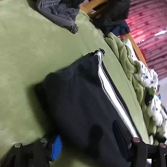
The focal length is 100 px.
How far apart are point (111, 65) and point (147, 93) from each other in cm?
61.2

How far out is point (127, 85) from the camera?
603 millimetres

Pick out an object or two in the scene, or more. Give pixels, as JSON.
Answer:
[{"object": "pants", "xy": [79, 97]}]

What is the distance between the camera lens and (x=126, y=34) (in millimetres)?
894

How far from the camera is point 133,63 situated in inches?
29.53

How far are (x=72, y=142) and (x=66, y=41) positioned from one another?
0.670 feet

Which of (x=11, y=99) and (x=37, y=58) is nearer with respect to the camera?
(x=11, y=99)

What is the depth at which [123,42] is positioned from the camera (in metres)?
0.84

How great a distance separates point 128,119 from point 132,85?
0.61 metres

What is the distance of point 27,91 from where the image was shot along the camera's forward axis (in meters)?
0.09

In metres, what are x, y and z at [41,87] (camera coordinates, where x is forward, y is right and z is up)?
(0.104, -0.049, -0.003)

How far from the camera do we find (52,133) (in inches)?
3.45

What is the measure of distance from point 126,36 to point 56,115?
111.5cm

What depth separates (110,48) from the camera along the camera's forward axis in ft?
2.37

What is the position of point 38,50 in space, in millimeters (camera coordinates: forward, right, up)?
(123, -65, 49)

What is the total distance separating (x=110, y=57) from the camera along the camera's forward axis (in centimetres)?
55.8

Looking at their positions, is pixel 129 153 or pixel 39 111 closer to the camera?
pixel 129 153
